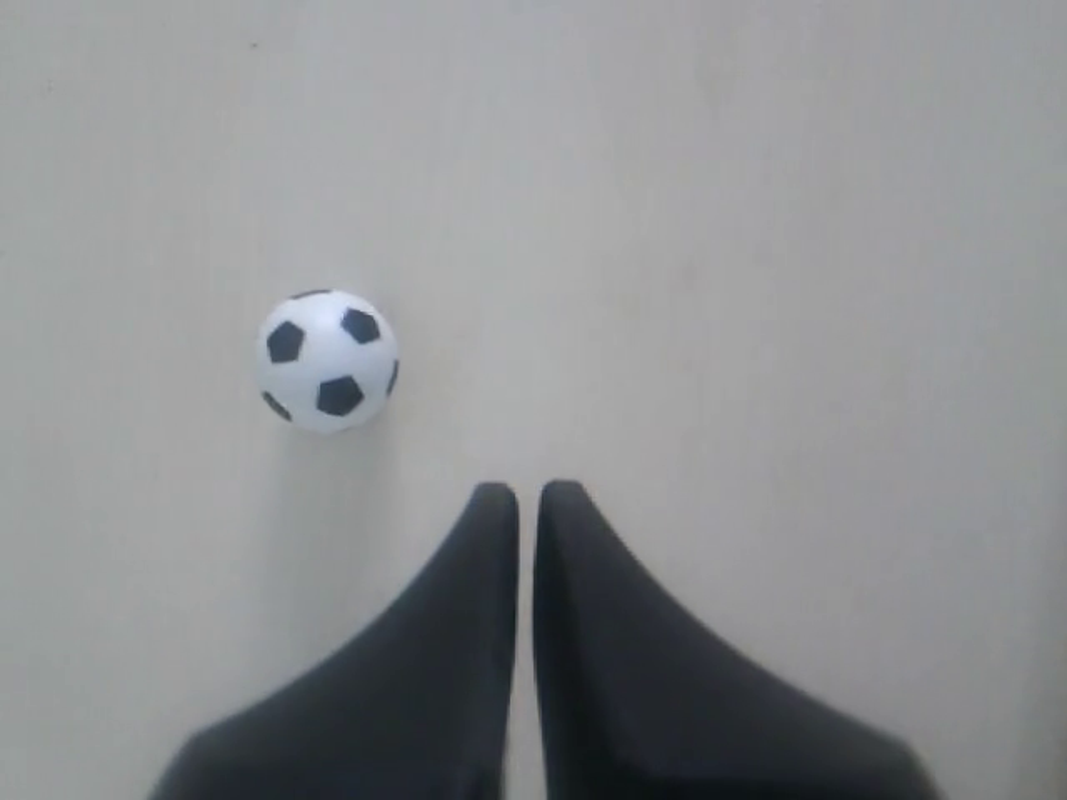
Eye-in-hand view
Depth reading at the ball near x=327, y=365? The ball near x=327, y=365 sits about 18.5cm away.
For a two-finger grasp, how wide is the ball near x=327, y=365? Just about 3.2cm.
